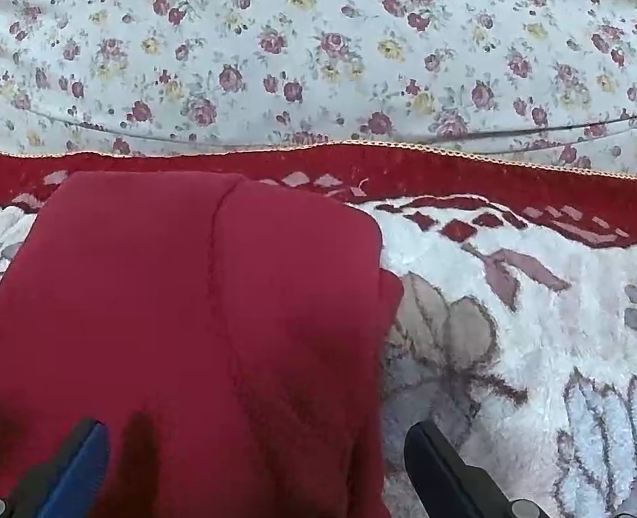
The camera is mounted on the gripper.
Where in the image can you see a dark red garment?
[184, 358]

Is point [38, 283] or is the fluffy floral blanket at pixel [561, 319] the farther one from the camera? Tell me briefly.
The fluffy floral blanket at pixel [561, 319], it's more distant.

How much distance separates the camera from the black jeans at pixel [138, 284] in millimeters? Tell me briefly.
I can't tell, because I don't see any black jeans.

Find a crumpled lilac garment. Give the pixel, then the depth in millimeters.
I can't see the crumpled lilac garment here.

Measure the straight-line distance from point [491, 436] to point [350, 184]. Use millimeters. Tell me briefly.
It comes to 251 millimeters.

